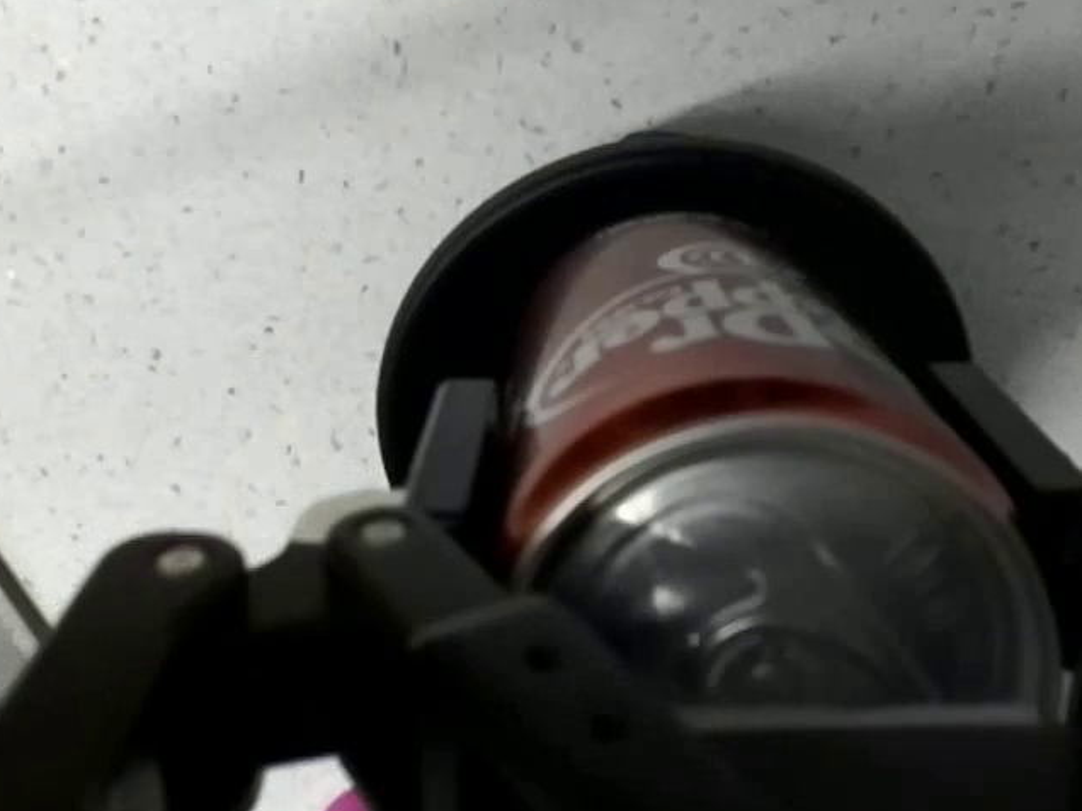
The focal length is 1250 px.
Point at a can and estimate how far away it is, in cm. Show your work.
Location: (757, 512)
Edge pixels: (514, 451), (985, 467)
Span in pixels = √((985 - 514)² + (467 - 451)²) = 471 px
Actual span ≈ 4.7 cm
Distance = focal length × actual span / span in pixels = 1250 × 4.7 / 471 = 12.5 cm
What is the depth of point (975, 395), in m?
0.159
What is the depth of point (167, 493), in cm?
33.9
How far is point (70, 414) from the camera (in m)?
0.329
